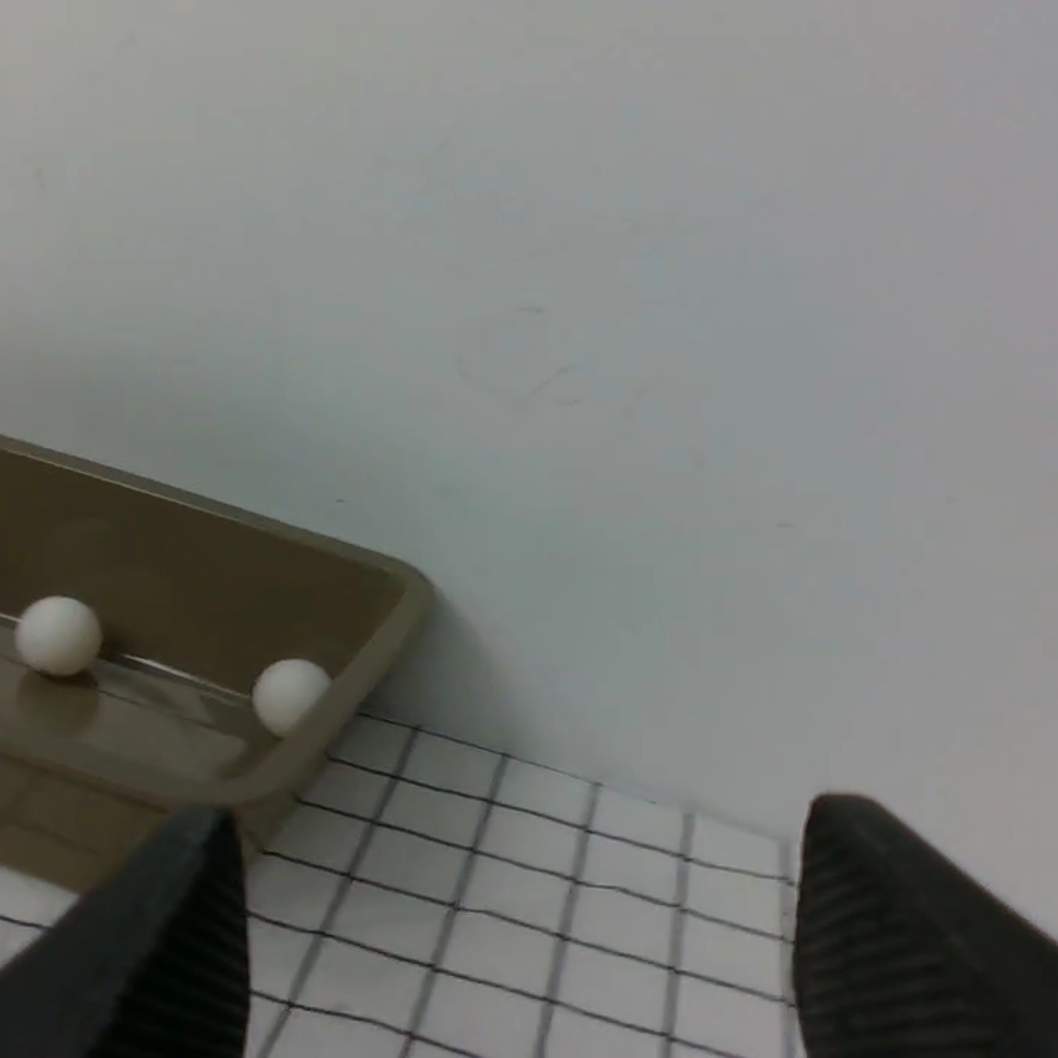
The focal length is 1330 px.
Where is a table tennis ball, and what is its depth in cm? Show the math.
Pixel: (59, 626)
Edge pixels: (15, 636), (102, 636)
Apparent size = 102 - 15 = 87 px
Actual size: about 4.2 cm
Distance from the camera = focal length * actual size / apparent size = 1330 * 4.2 / 87 = 64.2 cm
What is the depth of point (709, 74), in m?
0.546
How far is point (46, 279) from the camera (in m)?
0.669
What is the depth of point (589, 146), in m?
0.571
